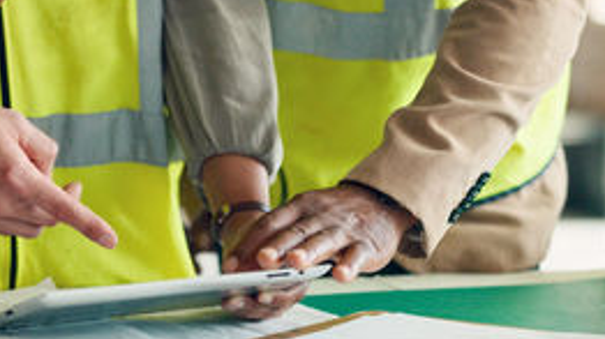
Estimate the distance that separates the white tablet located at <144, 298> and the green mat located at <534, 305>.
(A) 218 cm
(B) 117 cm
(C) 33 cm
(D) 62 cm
C
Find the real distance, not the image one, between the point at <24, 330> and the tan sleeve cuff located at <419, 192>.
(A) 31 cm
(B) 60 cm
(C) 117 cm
A
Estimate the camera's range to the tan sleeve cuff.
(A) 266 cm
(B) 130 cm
B
